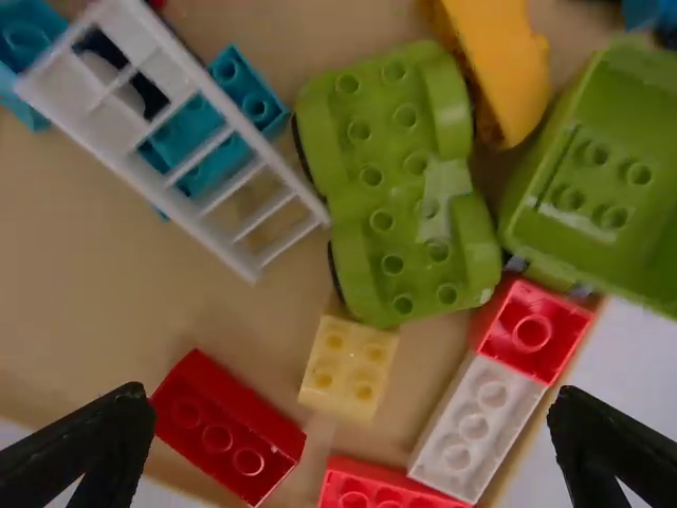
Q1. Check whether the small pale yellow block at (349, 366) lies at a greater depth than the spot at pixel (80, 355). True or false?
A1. False

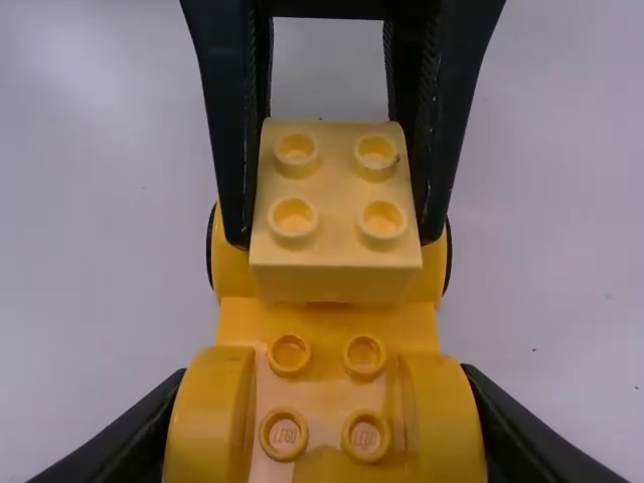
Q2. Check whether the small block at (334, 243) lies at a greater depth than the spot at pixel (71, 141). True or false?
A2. False

